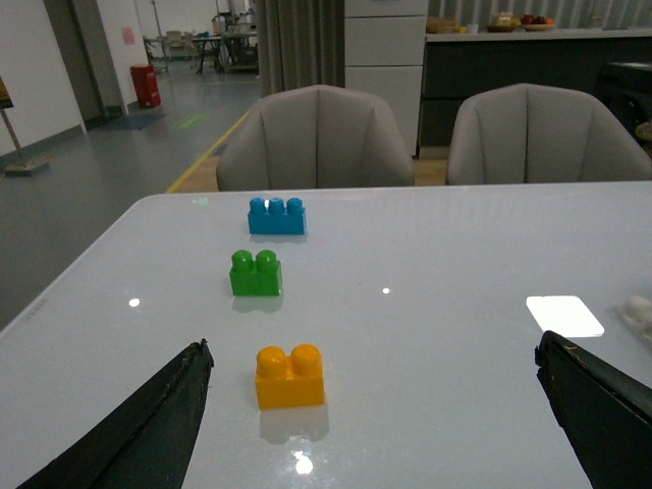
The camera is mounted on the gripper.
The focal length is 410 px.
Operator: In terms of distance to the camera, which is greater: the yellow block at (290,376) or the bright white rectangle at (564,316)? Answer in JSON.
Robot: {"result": "bright white rectangle"}
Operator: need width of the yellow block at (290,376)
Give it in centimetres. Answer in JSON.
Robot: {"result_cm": 6.2}
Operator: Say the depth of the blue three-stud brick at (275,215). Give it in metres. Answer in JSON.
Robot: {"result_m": 0.693}
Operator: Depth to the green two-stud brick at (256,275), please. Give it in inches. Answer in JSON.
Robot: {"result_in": 21.0}
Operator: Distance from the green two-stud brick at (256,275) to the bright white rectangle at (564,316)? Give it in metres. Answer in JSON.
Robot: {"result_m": 0.388}
